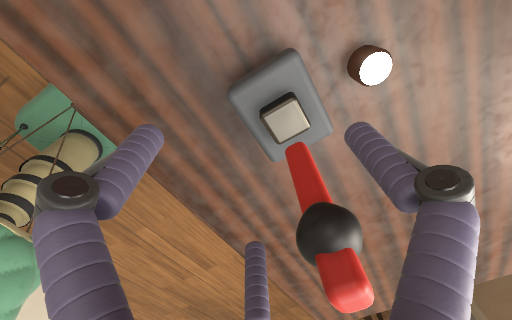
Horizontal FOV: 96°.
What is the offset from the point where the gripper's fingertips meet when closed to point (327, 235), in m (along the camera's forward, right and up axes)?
(0.018, 0.046, -0.037)

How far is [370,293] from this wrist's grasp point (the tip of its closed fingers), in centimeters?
9.1

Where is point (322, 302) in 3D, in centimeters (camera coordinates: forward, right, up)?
(83.7, 24.0, -51.4)

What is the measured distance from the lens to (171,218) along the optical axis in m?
1.664

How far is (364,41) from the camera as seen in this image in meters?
0.362

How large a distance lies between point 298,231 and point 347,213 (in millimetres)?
36

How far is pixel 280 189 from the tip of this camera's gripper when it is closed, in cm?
40.3

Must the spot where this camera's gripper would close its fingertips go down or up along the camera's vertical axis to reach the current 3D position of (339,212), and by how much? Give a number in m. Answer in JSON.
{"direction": "down", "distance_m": 0.024}

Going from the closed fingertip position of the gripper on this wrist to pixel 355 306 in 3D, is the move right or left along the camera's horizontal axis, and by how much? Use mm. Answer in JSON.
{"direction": "right", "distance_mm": 57}

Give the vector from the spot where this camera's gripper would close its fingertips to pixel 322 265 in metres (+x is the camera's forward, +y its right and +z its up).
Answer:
(0.016, 0.042, -0.055)

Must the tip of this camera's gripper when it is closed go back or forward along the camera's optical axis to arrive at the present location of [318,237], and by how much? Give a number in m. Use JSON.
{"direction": "forward", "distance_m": 0.022}

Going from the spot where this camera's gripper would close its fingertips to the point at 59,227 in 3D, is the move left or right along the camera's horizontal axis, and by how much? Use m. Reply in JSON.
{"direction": "left", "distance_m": 0.048}

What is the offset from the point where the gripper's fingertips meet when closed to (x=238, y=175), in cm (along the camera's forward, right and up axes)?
(36.7, -3.7, -2.2)

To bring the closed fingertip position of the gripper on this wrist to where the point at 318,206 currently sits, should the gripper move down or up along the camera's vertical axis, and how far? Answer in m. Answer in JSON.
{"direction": "down", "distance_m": 0.022}

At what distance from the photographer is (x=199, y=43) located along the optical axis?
352 millimetres

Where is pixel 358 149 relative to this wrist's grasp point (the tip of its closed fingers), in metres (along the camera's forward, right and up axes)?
(-0.030, 0.044, 0.016)

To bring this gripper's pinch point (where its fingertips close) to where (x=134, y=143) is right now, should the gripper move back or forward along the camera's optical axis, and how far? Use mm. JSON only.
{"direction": "back", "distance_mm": 38}

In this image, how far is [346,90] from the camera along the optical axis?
0.405 m

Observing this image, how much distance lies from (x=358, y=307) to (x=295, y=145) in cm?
16.0

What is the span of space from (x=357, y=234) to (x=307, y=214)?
0.113 feet
